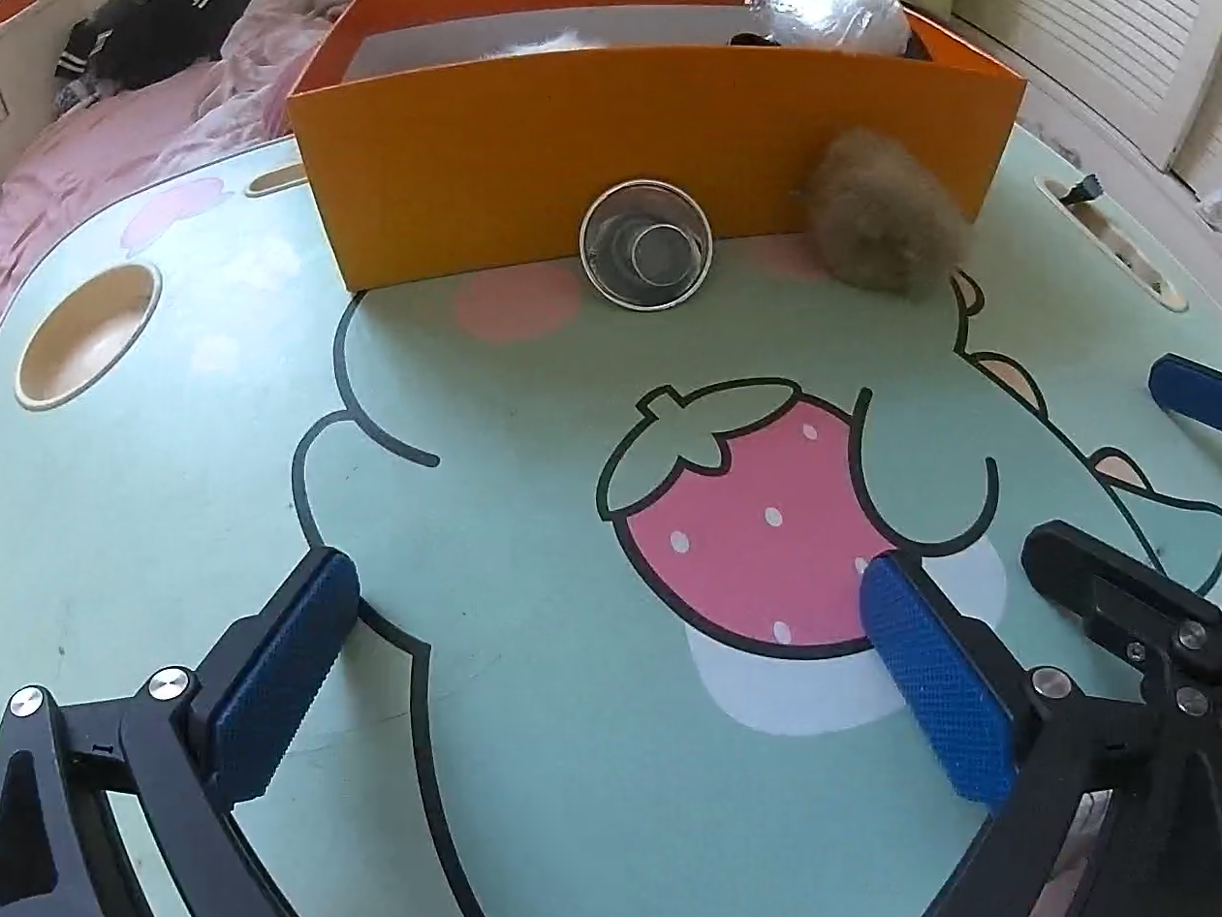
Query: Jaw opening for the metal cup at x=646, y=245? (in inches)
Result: 1.6 in
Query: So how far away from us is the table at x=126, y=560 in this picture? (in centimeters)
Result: 11.6 cm
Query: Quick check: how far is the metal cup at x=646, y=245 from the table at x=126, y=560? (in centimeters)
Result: 17.5 cm
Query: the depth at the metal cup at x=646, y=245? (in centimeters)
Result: 17.0 cm
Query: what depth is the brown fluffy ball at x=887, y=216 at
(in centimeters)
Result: 15.6 cm
